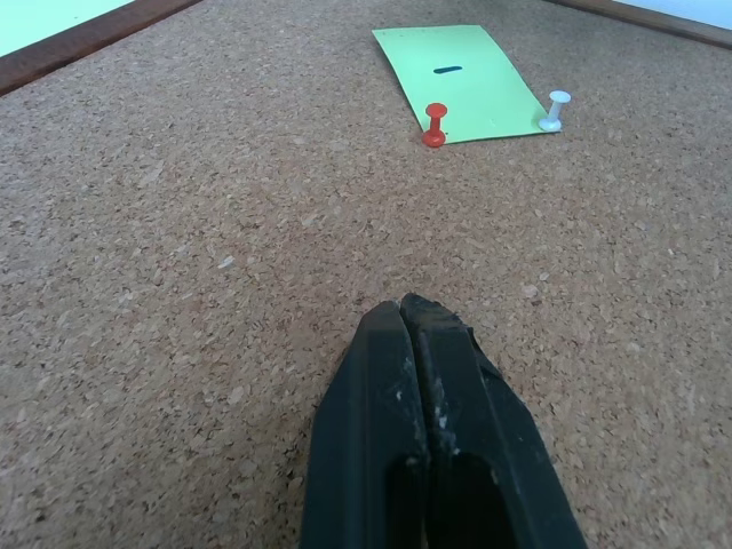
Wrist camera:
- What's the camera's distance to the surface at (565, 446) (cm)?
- 9.0 cm.
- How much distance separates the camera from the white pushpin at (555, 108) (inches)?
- 6.0 in.
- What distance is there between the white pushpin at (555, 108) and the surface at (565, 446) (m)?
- 0.114 m.
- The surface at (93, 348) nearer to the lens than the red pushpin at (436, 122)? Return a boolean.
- True
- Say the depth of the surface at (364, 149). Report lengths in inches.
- 5.7 in.
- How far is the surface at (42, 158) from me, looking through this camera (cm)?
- 13.1 cm.
